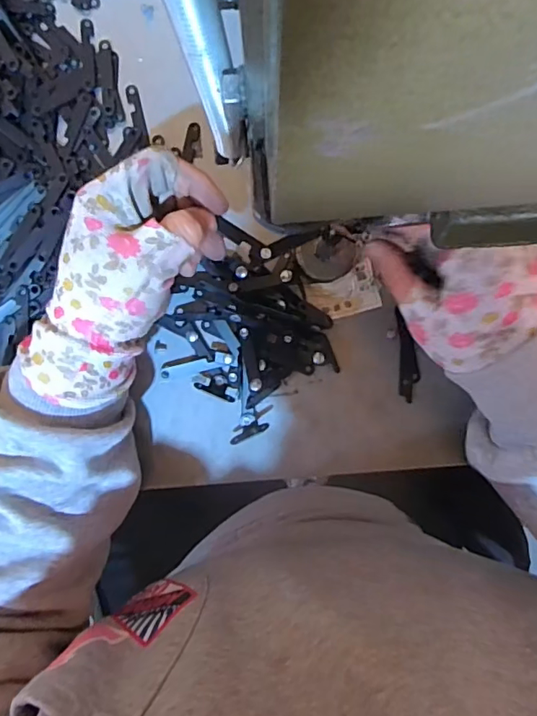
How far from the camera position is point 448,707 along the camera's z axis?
0.225m

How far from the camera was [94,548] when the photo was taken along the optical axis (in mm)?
336

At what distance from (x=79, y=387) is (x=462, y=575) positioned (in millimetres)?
252

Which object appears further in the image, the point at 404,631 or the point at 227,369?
the point at 227,369

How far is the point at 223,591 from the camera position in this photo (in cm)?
32.0

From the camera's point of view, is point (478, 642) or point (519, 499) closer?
point (478, 642)

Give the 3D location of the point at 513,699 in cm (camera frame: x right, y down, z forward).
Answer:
(11.4, 15.9, 24.6)

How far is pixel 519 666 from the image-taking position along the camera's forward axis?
0.267m

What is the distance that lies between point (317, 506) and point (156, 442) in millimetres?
187

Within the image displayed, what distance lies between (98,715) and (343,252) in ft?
0.952

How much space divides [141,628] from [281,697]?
9.7 centimetres

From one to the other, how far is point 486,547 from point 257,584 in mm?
311

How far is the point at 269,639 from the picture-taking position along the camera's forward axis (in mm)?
291

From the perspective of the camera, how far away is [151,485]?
36.3 centimetres

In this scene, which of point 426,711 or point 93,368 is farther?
point 93,368

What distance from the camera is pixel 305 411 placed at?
36.5cm

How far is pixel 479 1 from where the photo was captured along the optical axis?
57mm

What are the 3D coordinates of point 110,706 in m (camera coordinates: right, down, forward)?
(-0.075, 0.165, 0.250)

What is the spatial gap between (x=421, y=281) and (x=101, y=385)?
0.183 meters

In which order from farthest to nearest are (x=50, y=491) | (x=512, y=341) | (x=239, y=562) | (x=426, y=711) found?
(x=239, y=562)
(x=50, y=491)
(x=512, y=341)
(x=426, y=711)

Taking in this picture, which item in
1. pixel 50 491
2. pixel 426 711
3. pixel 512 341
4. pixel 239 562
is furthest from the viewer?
pixel 239 562

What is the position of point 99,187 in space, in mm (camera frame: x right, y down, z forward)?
(-87, -88, 271)

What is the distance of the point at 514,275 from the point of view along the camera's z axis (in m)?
0.254
